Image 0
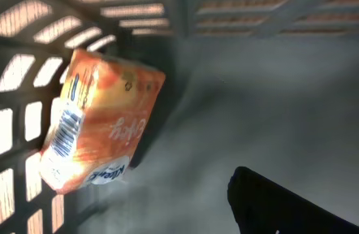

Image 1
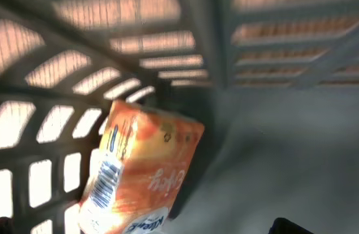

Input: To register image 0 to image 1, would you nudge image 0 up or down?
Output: down
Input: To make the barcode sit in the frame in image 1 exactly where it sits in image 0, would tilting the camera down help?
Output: yes
